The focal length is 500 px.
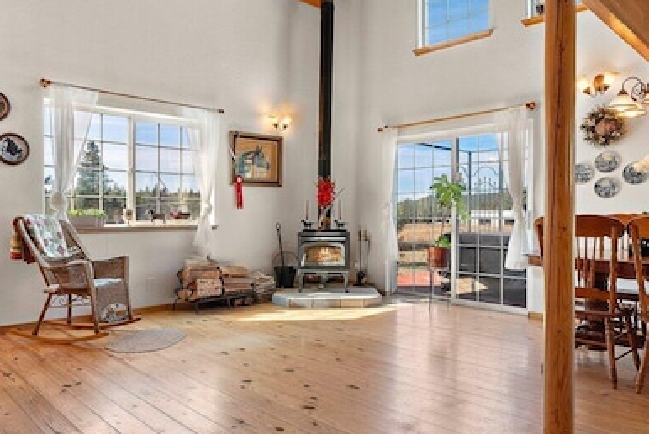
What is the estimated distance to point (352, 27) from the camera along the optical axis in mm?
6694

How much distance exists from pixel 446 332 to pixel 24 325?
146 inches

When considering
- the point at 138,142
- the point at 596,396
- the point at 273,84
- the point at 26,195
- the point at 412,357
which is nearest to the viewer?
the point at 596,396

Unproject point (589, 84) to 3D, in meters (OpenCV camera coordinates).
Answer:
(2.36, -1.18, 4.56)

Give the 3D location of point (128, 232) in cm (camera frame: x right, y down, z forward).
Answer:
(-199, 16, 504)

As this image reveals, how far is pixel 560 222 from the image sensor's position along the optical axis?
2193 millimetres

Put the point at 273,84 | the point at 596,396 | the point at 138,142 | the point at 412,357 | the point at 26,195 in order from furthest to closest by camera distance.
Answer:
the point at 273,84 → the point at 138,142 → the point at 26,195 → the point at 412,357 → the point at 596,396

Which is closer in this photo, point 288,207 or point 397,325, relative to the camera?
point 397,325

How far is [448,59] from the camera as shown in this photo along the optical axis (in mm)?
5678

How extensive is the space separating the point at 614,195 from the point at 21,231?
4958 mm

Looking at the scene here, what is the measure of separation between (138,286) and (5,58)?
239 centimetres

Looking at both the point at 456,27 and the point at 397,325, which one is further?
the point at 456,27

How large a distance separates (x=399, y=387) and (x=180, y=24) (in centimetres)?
443

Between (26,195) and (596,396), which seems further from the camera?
(26,195)

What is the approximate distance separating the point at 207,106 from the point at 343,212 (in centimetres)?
219

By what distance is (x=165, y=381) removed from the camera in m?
3.03

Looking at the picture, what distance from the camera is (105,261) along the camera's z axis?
4.38 m

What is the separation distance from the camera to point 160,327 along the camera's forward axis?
4.46 meters

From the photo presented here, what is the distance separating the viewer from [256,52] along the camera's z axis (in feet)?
20.0

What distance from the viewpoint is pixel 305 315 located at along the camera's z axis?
5.09 meters

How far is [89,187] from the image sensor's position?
492 cm

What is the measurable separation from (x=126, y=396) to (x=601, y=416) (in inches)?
99.4

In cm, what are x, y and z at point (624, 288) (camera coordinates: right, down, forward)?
(259, 62, 440)
